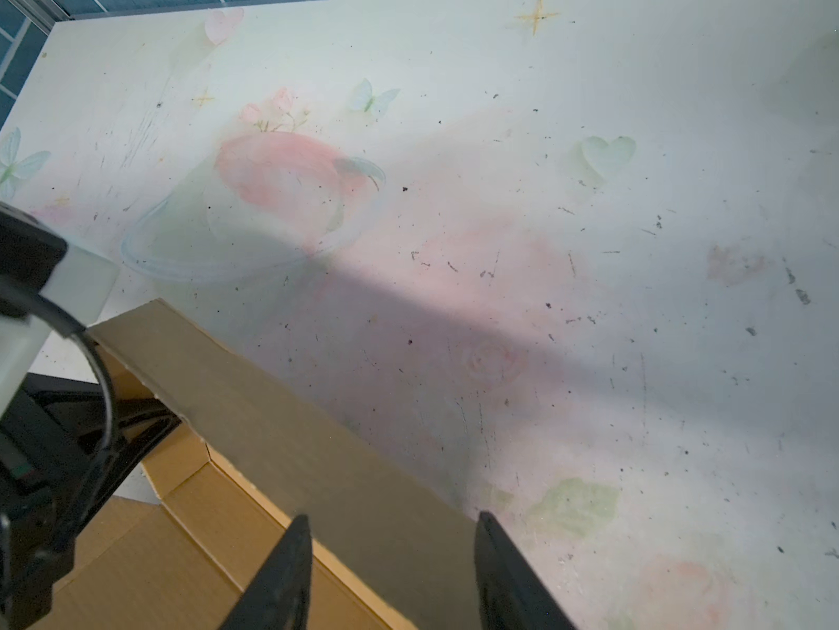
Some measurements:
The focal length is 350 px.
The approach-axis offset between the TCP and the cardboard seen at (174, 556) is 84mm.
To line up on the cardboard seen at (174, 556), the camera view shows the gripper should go down.
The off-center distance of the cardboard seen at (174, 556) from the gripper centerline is 138mm to the left.
